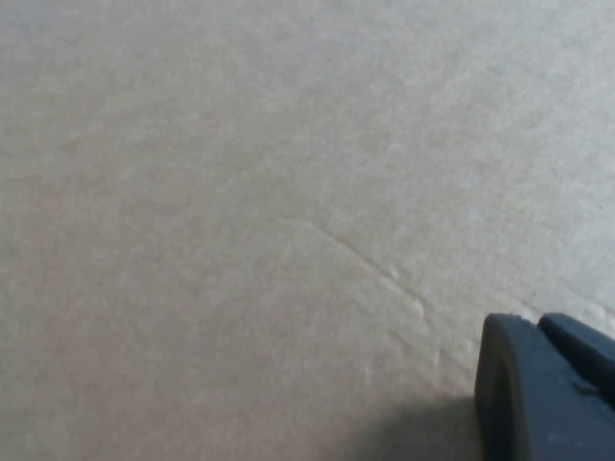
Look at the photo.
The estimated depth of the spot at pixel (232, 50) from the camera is 8.2 inches.
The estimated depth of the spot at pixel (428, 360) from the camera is 5.4 inches.
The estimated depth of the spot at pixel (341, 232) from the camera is 6.3 inches.
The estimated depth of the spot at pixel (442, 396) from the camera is 5.2 inches.
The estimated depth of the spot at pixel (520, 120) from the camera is 7.5 inches.
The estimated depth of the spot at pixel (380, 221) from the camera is 6.4 inches.
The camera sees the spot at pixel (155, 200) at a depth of 6.5 inches.
